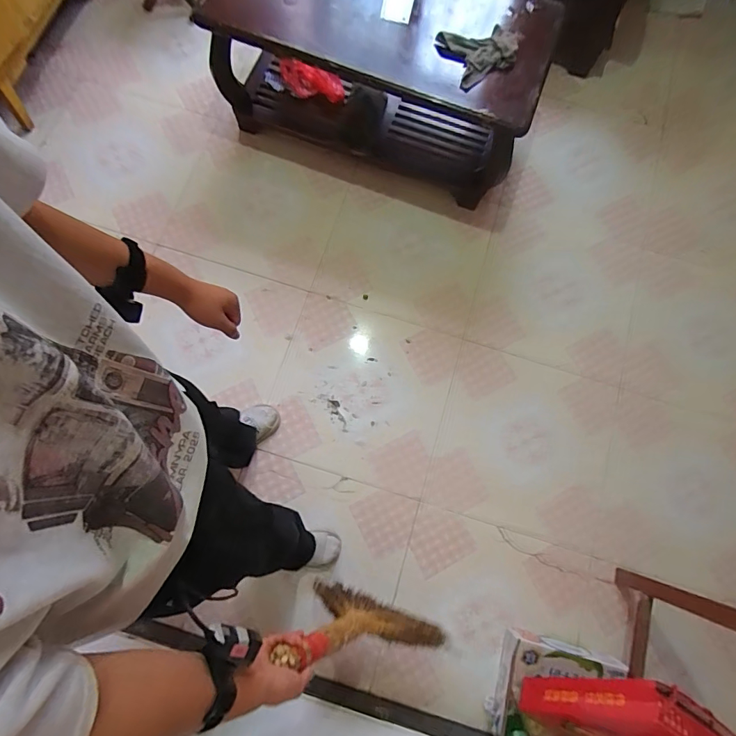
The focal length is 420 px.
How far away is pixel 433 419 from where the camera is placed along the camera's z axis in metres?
1.48

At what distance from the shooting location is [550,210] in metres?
1.69

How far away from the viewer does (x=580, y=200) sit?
5.569 feet

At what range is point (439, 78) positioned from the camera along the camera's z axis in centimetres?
129.3

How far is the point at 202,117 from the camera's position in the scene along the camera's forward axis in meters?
1.66

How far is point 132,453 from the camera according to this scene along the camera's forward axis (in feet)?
1.21

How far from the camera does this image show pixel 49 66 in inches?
65.58

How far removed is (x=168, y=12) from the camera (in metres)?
1.76

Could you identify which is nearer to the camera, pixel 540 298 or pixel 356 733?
pixel 356 733

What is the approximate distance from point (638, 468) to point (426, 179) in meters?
1.33

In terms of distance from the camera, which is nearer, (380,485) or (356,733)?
(356,733)

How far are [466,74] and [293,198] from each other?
2.320 feet

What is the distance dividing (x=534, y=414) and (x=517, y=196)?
2.853 feet

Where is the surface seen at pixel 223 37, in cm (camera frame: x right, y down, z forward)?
(-42.5, -97.5, 123.6)

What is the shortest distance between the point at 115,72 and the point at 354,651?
91.21 inches

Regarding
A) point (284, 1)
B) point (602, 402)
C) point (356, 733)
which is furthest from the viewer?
point (602, 402)

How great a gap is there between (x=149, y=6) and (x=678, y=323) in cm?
254.2

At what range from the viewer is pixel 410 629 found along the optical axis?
1.10 metres

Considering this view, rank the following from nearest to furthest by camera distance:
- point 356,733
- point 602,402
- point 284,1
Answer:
point 356,733, point 284,1, point 602,402

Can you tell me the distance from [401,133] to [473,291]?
2.140 ft

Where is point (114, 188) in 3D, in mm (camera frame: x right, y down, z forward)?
(-938, -665, 1551)

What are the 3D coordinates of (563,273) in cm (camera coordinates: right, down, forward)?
(75.8, -36.6, 162.9)

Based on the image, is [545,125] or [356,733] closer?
[356,733]
